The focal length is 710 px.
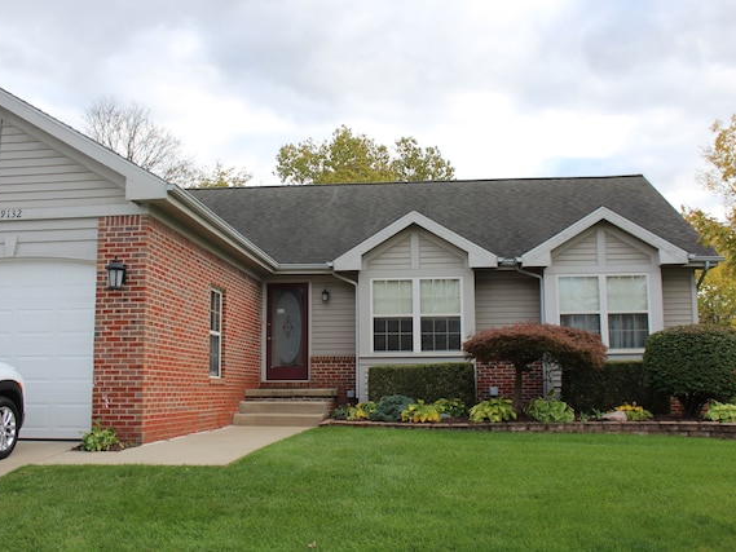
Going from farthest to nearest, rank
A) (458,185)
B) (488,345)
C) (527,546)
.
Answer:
(458,185) > (488,345) > (527,546)

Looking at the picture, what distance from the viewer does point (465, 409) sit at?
1228 centimetres

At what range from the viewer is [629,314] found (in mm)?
13194

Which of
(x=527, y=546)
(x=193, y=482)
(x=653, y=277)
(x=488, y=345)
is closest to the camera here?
(x=527, y=546)

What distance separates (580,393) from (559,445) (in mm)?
3510

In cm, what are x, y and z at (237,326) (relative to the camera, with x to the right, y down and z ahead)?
(-235, 91, 1273)

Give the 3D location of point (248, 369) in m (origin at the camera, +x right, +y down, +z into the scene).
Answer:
(-2.25, 1.77, 13.41)

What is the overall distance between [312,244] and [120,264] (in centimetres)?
654

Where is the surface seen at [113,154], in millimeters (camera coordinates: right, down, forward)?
(-3167, -1512, 8808)

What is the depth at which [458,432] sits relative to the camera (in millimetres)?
10419

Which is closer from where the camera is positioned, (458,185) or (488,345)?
(488,345)

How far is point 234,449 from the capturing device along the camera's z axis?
8396 mm

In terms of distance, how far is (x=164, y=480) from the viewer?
21.1ft

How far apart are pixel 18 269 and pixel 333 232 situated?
7479 mm

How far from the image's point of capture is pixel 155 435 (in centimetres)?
896

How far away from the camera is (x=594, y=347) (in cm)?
1093

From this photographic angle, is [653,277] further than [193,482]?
Yes

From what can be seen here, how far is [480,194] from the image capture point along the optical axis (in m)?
17.4

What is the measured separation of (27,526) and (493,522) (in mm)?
3360

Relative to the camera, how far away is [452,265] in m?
13.4

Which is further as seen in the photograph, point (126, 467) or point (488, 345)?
point (488, 345)

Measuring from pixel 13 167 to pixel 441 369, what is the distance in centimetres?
740

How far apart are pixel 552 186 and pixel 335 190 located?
5.51 meters
